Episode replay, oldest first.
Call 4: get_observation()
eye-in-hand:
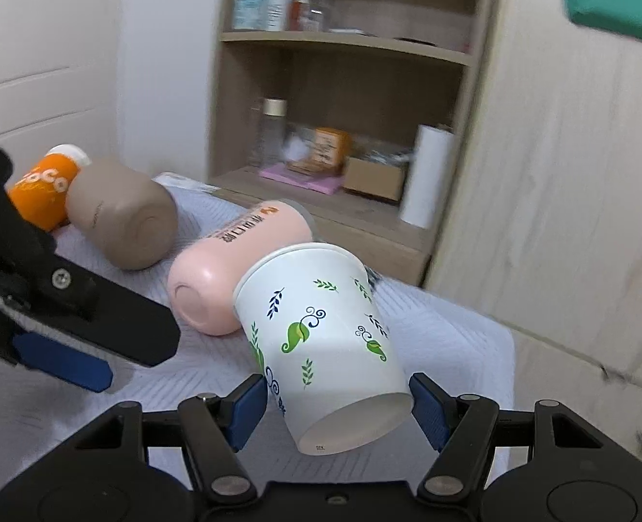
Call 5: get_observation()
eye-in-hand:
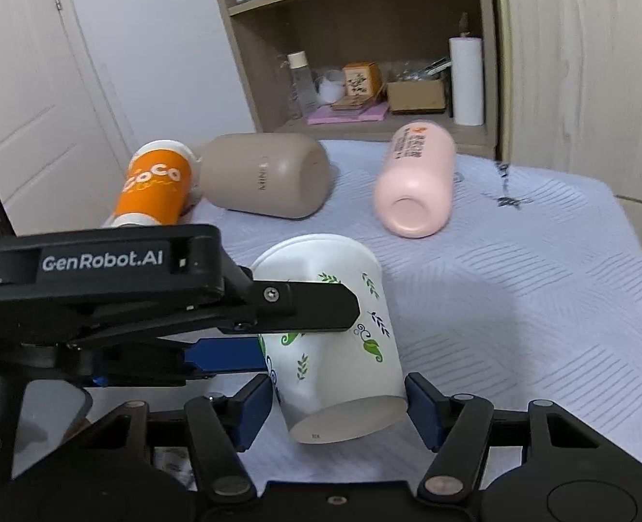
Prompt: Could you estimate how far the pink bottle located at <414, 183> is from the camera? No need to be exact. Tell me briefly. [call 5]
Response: Close to 24 centimeters.

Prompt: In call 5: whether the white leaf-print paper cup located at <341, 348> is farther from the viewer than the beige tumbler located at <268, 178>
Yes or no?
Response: no

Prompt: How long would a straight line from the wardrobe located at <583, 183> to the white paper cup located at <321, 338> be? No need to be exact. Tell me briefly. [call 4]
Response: Around 44 centimeters, point to point.

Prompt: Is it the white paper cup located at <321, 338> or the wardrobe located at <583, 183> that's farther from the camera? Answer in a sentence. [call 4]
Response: The wardrobe is the more distant one.

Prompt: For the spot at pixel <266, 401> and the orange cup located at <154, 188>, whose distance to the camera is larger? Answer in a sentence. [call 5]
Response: The orange cup located at <154, 188> is the more distant one.

